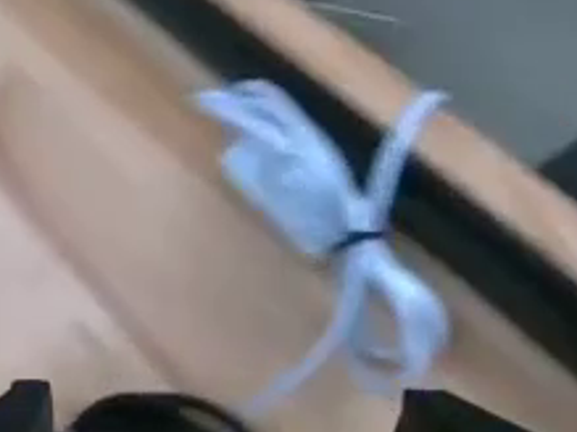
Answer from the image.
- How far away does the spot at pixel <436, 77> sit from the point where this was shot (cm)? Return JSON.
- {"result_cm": 131.3}
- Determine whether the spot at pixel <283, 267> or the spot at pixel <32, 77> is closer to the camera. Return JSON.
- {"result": "spot at pixel <283, 267>"}
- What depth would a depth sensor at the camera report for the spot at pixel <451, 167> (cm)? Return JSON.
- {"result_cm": 29.9}
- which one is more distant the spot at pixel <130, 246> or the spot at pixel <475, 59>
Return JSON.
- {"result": "spot at pixel <475, 59>"}
